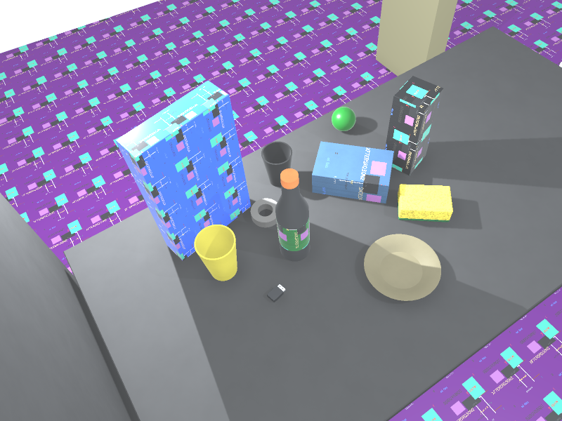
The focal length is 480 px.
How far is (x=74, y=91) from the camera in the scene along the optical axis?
249.0 cm

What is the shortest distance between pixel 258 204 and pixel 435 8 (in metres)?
1.412

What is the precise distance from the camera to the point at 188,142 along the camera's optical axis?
78.4 cm

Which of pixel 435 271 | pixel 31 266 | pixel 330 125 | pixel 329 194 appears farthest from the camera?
pixel 330 125

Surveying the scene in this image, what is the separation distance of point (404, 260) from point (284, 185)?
0.309 meters

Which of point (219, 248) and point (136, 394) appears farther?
point (219, 248)

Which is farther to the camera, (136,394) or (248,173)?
(248,173)

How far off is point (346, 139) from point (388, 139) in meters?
0.135

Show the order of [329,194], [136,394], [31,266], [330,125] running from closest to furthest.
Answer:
[31,266], [136,394], [329,194], [330,125]

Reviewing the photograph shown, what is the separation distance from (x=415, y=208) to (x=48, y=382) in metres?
0.704

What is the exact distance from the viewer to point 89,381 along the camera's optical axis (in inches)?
28.22

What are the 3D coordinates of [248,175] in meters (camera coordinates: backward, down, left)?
(-1.093, -0.080, 0.074)

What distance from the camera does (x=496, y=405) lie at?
58.77 inches

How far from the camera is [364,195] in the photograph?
1.016 m

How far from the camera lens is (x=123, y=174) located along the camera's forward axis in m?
2.141

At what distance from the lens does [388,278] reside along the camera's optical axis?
0.917m

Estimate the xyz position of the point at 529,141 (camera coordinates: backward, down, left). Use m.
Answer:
(-1.097, -0.157, -0.563)

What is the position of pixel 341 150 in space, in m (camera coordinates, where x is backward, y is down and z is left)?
(-1.037, -0.129, -0.129)

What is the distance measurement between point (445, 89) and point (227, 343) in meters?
0.818

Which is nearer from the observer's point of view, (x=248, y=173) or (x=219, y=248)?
(x=219, y=248)

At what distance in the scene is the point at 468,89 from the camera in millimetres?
1207

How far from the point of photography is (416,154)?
1.014 m

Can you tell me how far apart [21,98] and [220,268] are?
6.970 ft
